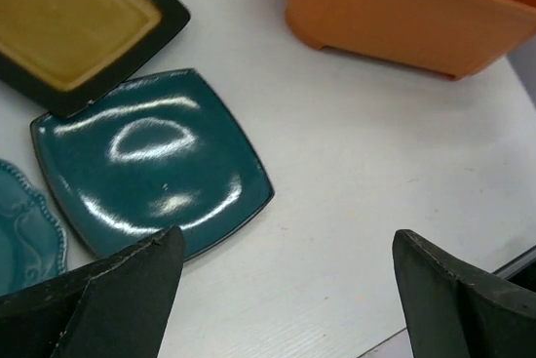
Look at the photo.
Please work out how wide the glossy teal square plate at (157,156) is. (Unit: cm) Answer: That'd be about 18.3cm.
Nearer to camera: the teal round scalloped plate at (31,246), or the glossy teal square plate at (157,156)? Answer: It's the teal round scalloped plate.
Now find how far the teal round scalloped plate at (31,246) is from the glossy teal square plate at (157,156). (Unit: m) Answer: It's about 0.128m.
